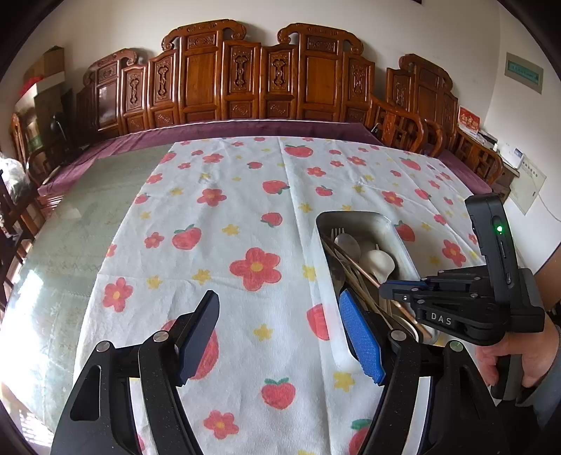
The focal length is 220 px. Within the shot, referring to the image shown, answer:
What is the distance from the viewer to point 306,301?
26.0 centimetres

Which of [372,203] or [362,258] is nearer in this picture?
[362,258]

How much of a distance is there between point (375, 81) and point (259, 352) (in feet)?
5.051

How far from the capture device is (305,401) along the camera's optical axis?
6.93 inches

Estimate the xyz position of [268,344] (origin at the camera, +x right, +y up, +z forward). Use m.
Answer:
(-0.013, -0.119, 0.220)

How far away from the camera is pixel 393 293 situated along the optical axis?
7.97 inches

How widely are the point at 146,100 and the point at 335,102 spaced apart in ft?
3.851

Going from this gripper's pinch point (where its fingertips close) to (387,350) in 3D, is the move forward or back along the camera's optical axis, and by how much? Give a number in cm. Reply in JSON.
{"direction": "back", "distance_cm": 6.1}

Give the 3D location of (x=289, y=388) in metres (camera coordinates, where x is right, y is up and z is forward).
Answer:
(0.009, -0.158, 0.186)

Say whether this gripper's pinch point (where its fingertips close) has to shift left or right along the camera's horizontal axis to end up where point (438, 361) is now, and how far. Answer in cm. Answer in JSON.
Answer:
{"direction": "right", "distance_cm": 6.5}

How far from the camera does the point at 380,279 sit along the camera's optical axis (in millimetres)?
257

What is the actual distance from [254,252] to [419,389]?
0.299 m

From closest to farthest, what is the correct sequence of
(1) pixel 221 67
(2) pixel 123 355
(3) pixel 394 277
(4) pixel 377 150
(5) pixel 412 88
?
(2) pixel 123 355, (3) pixel 394 277, (4) pixel 377 150, (1) pixel 221 67, (5) pixel 412 88

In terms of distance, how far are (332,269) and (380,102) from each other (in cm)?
116.8

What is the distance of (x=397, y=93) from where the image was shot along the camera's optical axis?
1026 millimetres

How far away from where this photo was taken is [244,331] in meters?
0.229

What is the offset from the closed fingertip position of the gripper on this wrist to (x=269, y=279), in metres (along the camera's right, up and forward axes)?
(-0.013, -0.019, 0.149)

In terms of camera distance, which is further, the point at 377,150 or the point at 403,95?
the point at 403,95

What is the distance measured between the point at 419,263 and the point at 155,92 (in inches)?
59.18

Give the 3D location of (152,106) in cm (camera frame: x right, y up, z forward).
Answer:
(-79.1, 81.5, 97.5)

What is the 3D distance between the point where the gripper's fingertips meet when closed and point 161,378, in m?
0.089

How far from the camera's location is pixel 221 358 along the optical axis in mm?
204

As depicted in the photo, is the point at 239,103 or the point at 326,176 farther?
the point at 239,103

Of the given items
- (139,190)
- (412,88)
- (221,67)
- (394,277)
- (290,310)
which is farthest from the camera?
(412,88)

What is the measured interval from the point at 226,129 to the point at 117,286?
0.935 m

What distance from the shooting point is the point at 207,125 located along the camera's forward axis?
3.297 feet

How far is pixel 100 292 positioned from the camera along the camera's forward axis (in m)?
0.235
